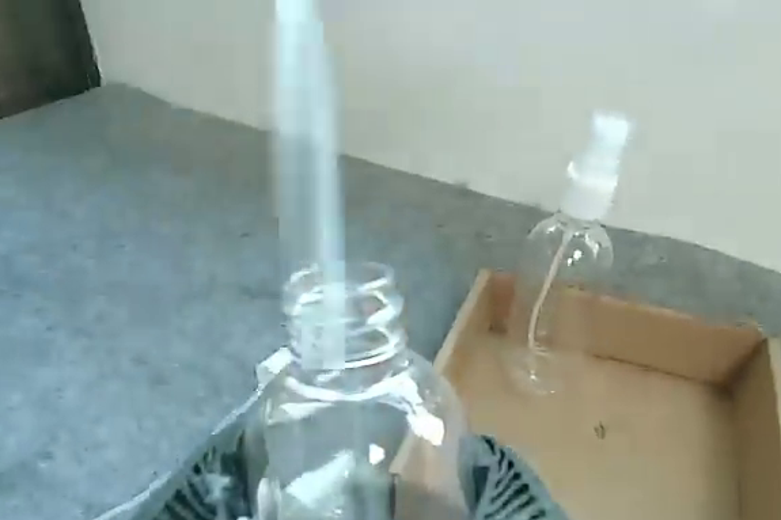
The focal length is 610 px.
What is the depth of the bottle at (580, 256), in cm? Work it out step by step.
Real size ≈ 4.0 cm
Edges: (527, 238), (610, 267)
Size in pixels = √((610 - 527)² + (267 - 238)²) = 88 px
Distance from the camera = focal length · real size / size in pixels = 610 · 4.0 / 88 = 27.7 cm
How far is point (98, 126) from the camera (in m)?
0.611
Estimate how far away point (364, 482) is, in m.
0.098
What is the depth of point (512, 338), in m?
0.338
